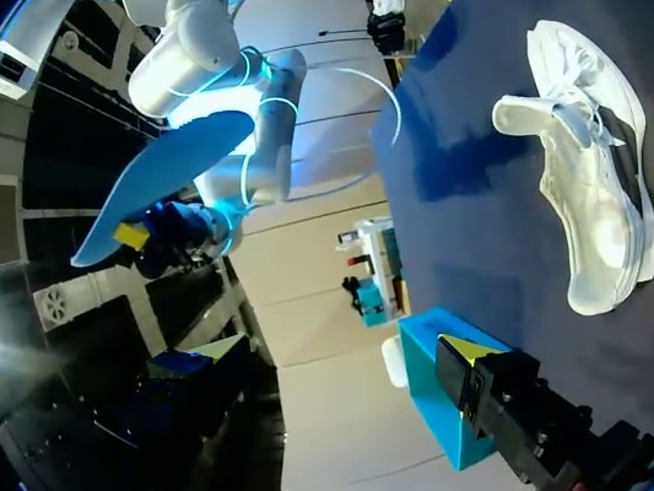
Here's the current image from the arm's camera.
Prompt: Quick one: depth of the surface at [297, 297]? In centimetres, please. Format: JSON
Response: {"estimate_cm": 255.5}

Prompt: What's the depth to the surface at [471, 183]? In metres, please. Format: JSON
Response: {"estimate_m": 0.427}

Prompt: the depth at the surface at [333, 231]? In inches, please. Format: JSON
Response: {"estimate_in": 93.1}

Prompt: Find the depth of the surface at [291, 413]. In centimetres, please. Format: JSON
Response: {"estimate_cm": 227.7}

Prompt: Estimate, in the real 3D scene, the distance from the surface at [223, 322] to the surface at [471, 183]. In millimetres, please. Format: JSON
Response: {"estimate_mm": 6427}

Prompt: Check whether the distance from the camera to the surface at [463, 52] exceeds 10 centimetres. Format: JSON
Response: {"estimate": true}

